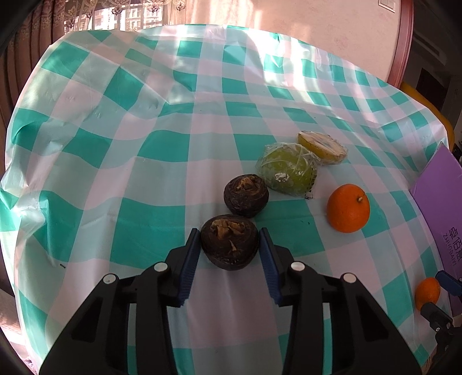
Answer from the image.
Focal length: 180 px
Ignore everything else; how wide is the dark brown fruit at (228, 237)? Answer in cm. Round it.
Approximately 4 centimeters
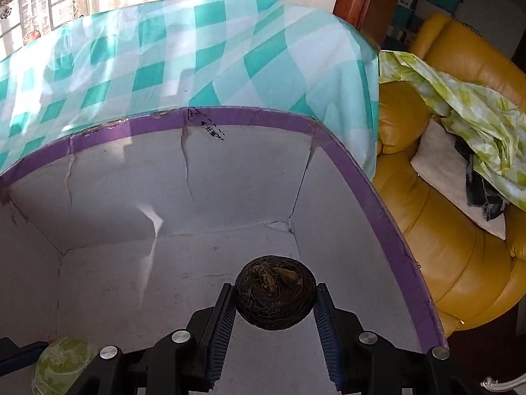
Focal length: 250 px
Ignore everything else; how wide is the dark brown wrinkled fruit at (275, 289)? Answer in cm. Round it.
Approximately 4 centimeters
